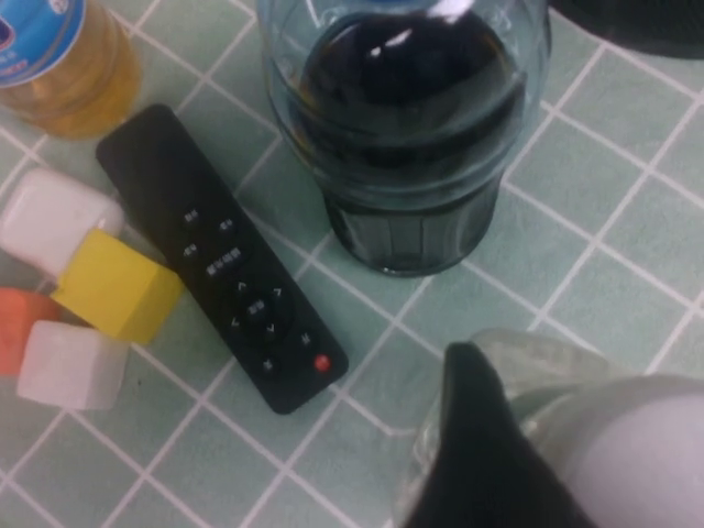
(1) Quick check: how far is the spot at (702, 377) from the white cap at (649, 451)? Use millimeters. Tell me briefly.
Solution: roughly 218 millimetres
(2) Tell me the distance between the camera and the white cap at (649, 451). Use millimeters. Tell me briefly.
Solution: Roughly 83 millimetres from the viewpoint.
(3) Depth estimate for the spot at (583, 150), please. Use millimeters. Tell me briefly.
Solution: Around 296 millimetres.
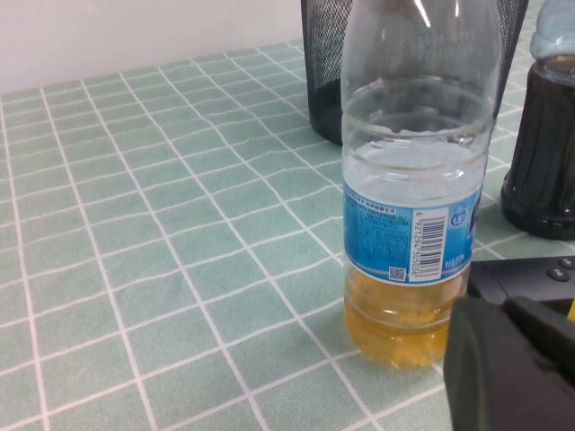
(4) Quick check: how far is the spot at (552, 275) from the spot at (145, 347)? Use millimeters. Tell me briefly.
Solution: roughly 240 millimetres
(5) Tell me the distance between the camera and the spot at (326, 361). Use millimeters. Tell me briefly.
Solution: Roughly 298 millimetres from the viewpoint.
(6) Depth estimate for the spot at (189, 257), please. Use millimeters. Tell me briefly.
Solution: Around 381 millimetres.
